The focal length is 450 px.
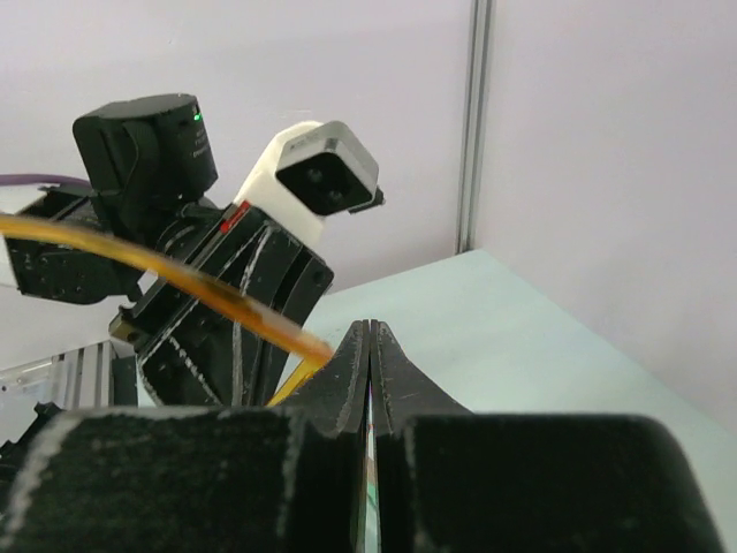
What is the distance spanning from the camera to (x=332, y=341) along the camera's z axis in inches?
29.81

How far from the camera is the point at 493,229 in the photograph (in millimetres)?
925

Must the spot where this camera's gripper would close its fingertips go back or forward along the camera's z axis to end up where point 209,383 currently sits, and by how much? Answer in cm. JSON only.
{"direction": "forward", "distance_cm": 6.1}

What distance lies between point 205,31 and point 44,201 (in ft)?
1.392

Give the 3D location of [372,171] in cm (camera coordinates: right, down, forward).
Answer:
(-0.1, -6.0, 25.0)

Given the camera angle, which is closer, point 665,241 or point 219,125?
point 665,241

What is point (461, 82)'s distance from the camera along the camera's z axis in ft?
2.753

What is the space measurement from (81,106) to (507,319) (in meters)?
0.717

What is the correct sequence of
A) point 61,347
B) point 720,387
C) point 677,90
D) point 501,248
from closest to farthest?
point 677,90
point 720,387
point 61,347
point 501,248

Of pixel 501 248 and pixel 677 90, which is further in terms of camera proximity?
pixel 501 248

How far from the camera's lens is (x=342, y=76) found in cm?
73.6

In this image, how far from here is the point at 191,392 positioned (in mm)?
214

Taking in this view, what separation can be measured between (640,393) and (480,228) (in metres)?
0.455

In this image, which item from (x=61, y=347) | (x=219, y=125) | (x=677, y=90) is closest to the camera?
(x=677, y=90)

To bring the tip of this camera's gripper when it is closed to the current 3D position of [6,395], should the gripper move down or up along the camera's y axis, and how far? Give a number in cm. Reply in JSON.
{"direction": "down", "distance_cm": 9.9}

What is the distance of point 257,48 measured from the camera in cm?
66.0

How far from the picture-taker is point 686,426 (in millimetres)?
576

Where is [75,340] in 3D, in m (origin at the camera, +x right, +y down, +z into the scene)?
(-0.501, 0.103, 0.748)

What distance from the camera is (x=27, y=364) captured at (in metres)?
0.729

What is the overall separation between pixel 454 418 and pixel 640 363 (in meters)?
0.762

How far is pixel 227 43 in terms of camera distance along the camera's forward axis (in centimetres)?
63.9

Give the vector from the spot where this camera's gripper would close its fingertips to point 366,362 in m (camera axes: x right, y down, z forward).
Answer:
(0.000, 0.003, -0.044)

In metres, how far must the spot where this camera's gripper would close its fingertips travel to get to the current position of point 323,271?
0.113

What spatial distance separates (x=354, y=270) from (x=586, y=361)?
46.5 centimetres

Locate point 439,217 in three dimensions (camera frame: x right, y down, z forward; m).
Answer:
(0.140, -0.133, 0.968)

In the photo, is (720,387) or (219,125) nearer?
(720,387)

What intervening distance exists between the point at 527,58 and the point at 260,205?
25.65 inches
